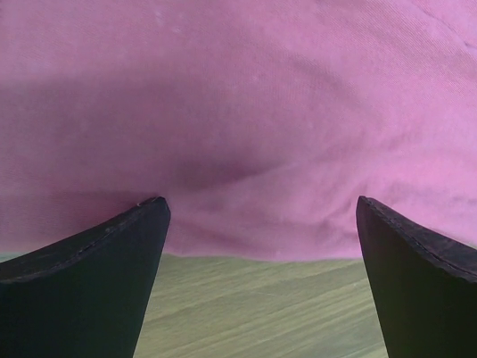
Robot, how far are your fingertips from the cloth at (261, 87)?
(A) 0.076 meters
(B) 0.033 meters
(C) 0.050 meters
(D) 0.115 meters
(C) 0.050 meters
